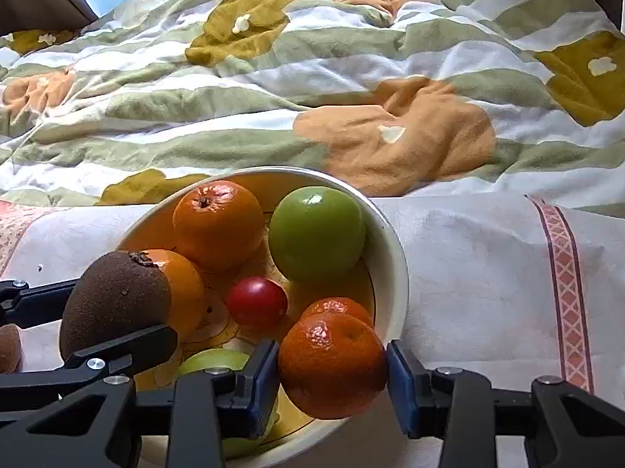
Query: After the wrist spins the camera 180 degrees about its viewing axis, where does the towel located at (507, 262) appear, left or right? Return JSON.
Result: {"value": "left"}
Query: Should the operator aim the camera further right or left to frame the towel located at (507, 262) in the middle? Return JSON.
Result: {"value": "right"}
